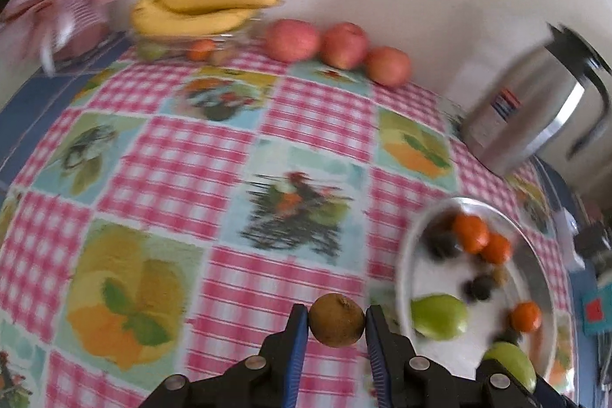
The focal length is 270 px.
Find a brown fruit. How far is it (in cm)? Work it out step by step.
Position in the image: (337, 321)
Opposite edges: (310, 308), (362, 334)
Span in pixels = √((362 - 310)² + (334 - 308)²) = 58 px
True span ≈ 2.6 cm
Depth = focal length × true span / span in pixels = 270 × 2.6 / 58 = 12.1 cm
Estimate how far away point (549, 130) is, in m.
0.274
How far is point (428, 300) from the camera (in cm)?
19.9
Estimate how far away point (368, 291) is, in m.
0.215
